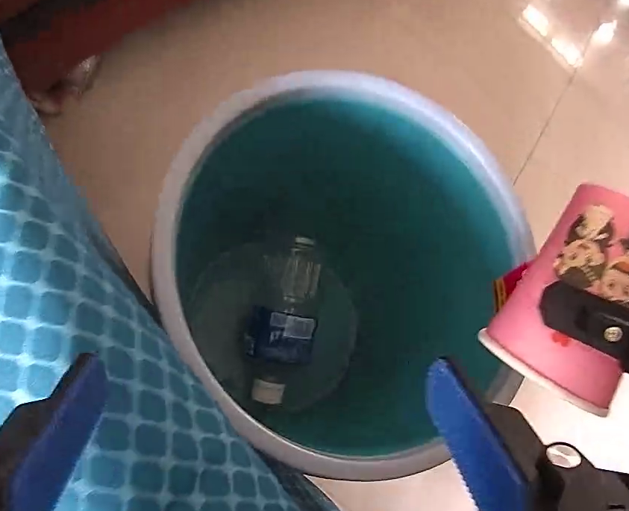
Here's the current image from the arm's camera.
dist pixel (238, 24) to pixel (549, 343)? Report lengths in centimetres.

83cm

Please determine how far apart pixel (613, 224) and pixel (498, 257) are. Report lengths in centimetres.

14cm

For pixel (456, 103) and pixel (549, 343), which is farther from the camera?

pixel (456, 103)

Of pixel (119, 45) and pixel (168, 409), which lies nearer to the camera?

pixel (168, 409)

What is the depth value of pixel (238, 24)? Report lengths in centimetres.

79cm

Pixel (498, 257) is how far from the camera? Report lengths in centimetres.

30cm

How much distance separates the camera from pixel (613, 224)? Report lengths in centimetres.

16cm

